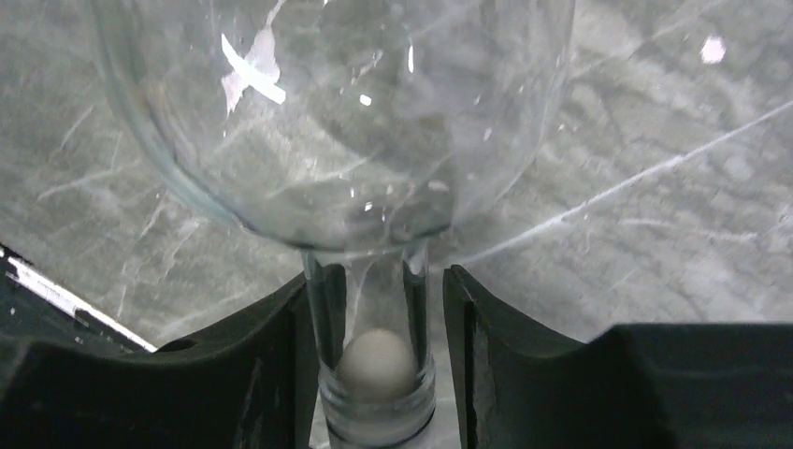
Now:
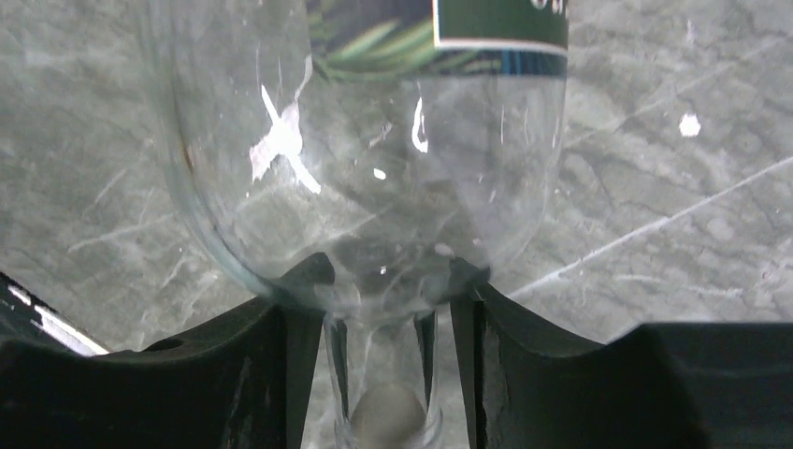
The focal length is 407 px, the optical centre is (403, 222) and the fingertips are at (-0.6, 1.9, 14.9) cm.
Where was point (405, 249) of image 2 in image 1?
[396, 188]
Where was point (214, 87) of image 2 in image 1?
[181, 12]
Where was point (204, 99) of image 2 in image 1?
[167, 28]
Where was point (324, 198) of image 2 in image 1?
[307, 136]
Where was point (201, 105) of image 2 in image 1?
[163, 34]
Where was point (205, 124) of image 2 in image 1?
[168, 56]
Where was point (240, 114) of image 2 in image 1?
[211, 41]
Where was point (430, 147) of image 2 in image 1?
[423, 77]
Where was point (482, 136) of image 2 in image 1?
[480, 65]
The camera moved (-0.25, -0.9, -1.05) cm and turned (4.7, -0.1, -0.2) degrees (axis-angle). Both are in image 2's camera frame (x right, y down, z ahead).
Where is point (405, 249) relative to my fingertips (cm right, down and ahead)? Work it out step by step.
Same point in image 1: (396, 188)
Lens distortion: small
Corrected for the turn = (396, 188) rotated by (-4.7, 0.1, 0.2) degrees = (397, 221)
Shift in y = 221 − 249 = -28 px
Pixels from centre = 221 − 222 = -1 px
Depth = (focal length × move down − pixels from centre × move ahead) / shift = (407 × (-0.9) − (-1) × (-1.05)) / (-28) = (-366.3 − 1.05) / (-28) = -367.35 / (-28) = 13.1 cm
Right of the camera = (x − centre x) × depth / focal length = (405 − 403) × 13.1 / 407 = 0.1 cm
Down from the camera = (y − centre y) × depth / focal length = (249 − 222) × 13.1 / 407 = 0.9 cm
From the fingertips = (right, down, depth) − fingertips = (0.1, 0.9, 13.1) − (-0.6, 1.9, 14.9) = (0.7, -1.0, -1.8) cm
Would closing now pinch that exact spot? no
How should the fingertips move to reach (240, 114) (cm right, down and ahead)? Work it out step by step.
Same point in image 1: (211, 41)
Lens distortion: small
Corrected for the turn = (211, 41) rotated by (-4.7, 0.1, 0.2) degrees = (219, 79)
Shift in y = 79 − 114 = -35 px
Pixels from centre = 79 − 222 = -143 px
Depth = (focal length × move down − pixels from centre × move ahead) / shift = (407 × (-0.9) − (-143) × (-1.05)) / (-35) = (-366.3 − 150.15) / (-35) = -516.45 / (-35) = 14.8 cm
Right of the camera = (x − centre x) × depth / focal length = (240 − 403) × 14.8 / 407 = -5.9 cm
Down from the camera = (y − centre y) × depth / focal length = (114 − 222) × 14.8 / 407 = -3.9 cm
From the fingertips = (right, down, depth) − fingertips = (-5.9, -3.9, 14.8) − (-0.6, 1.9, 14.9) = (-5.3, -5.8, -0.1) cm
Would closing now pinch that exact spot? no
